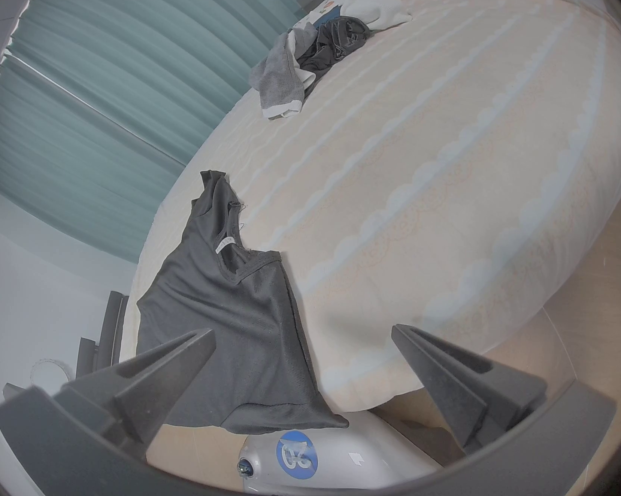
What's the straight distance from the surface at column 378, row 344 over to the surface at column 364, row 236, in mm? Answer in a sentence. The surface at column 364, row 236 lies at a distance from the surface at column 378, row 344 of about 79 mm.
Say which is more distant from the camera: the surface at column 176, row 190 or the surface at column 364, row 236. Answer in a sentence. Of the surface at column 176, row 190 and the surface at column 364, row 236, the more remote from the camera is the surface at column 176, row 190.
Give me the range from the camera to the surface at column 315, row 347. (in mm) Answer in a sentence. The distance between the lens and the surface at column 315, row 347 is 142 mm.
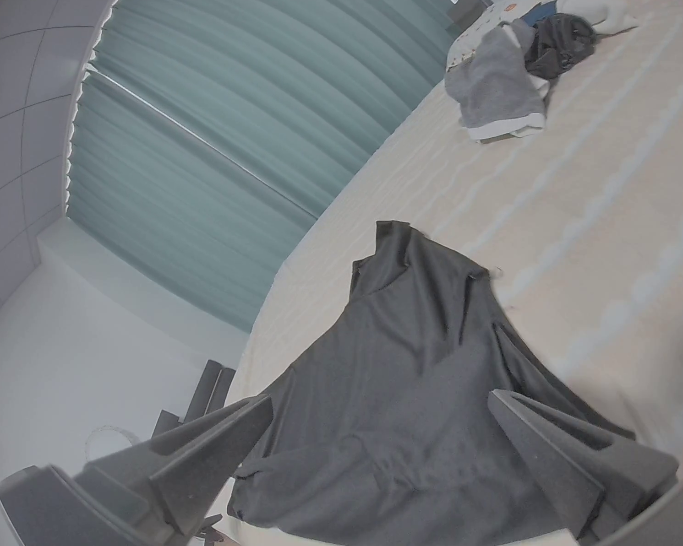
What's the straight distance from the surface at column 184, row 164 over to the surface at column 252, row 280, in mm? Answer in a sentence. The surface at column 252, row 280 lies at a distance from the surface at column 184, row 164 of about 1143 mm.
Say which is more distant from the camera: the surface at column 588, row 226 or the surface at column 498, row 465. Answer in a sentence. Of the surface at column 588, row 226 and the surface at column 498, row 465, the more remote from the camera is the surface at column 588, row 226.
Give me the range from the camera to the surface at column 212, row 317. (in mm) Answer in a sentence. The distance between the lens and the surface at column 212, row 317 is 2462 mm.
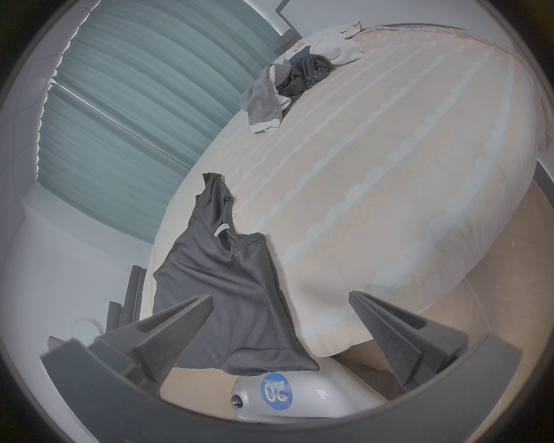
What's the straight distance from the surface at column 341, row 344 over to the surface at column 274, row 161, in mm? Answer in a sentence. The surface at column 274, row 161 lies at a distance from the surface at column 341, row 344 of about 287 mm.
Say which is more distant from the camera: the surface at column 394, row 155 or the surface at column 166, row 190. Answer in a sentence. Of the surface at column 394, row 155 and the surface at column 166, row 190, the more remote from the camera is the surface at column 166, row 190.
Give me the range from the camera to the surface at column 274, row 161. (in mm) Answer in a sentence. The distance between the lens and the surface at column 274, row 161 is 274 mm.
